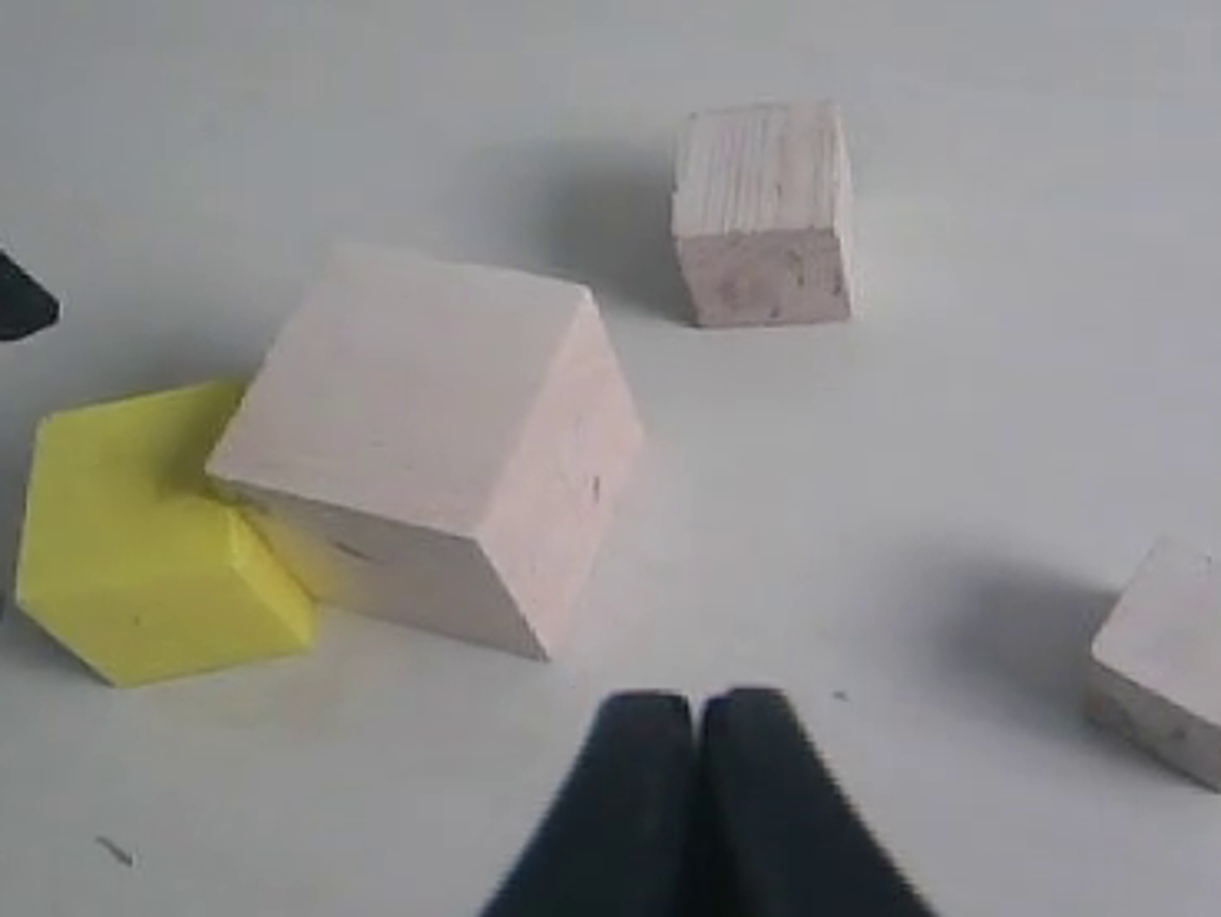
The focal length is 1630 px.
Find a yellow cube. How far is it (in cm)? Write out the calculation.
Position in the image: (147, 574)
Endpoints: (125, 403), (179, 672)
Size in pixels = sqrt((179 - 125)**2 + (672 - 403)**2) = 274 px
Physical size ~ 7.9 cm
Distance from the camera = focal length * physical size / size in pixels = 1630 * 7.9 / 274 = 47.0 cm
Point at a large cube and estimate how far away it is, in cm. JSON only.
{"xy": [435, 438], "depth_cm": 41.6}
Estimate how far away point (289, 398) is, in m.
0.432
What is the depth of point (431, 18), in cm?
62.5
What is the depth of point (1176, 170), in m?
0.519
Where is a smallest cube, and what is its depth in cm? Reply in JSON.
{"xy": [1199, 653], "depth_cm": 38.8}
